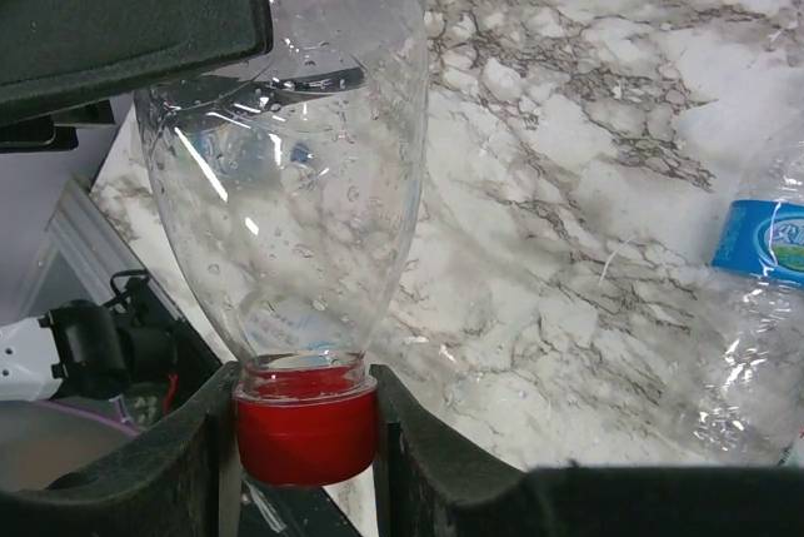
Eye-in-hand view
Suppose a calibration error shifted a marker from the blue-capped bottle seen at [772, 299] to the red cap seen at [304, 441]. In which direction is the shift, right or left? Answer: Left
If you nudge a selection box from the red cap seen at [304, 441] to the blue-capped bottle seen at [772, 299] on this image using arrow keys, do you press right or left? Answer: Right
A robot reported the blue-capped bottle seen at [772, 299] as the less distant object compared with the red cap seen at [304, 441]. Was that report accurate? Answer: No
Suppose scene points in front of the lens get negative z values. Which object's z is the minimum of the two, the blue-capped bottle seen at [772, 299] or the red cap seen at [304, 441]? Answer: The blue-capped bottle
